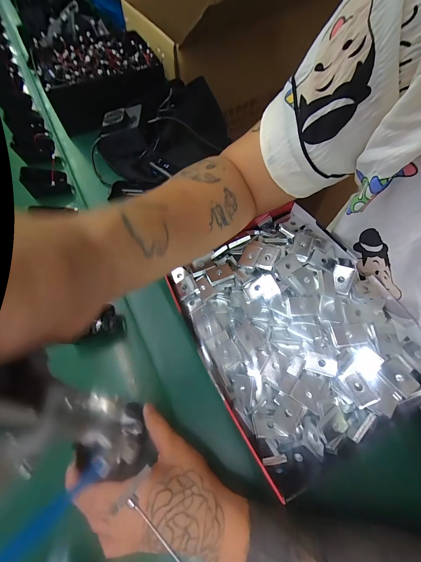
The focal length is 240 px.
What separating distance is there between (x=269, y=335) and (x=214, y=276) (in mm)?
89

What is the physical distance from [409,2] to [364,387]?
0.26m

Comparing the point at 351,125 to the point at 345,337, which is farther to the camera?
the point at 345,337

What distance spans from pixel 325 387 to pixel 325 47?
0.28 metres

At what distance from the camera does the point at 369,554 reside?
186 millimetres

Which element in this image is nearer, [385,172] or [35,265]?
[35,265]

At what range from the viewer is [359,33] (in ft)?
0.48

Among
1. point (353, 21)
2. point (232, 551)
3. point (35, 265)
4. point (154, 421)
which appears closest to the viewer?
point (35, 265)

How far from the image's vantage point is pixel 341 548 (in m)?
0.19

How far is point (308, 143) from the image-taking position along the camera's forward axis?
0.19 meters

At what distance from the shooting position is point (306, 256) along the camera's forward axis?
263mm

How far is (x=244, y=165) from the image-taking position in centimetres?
23.9

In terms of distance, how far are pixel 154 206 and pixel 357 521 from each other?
319mm

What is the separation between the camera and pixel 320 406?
0.702 ft

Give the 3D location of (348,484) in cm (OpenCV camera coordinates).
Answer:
(14.9, 22.0, 25.7)

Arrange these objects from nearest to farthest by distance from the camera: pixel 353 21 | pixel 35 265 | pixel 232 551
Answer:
pixel 35 265
pixel 353 21
pixel 232 551

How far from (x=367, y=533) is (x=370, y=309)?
193 mm

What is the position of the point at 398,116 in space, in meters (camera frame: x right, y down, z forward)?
(0.116, -0.102, 0.147)

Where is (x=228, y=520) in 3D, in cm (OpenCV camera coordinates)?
(1.5, 19.6, 19.4)

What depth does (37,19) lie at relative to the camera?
660 millimetres

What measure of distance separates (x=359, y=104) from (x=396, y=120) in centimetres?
3.0

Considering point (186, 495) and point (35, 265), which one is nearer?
point (35, 265)

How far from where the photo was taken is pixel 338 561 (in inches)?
7.10
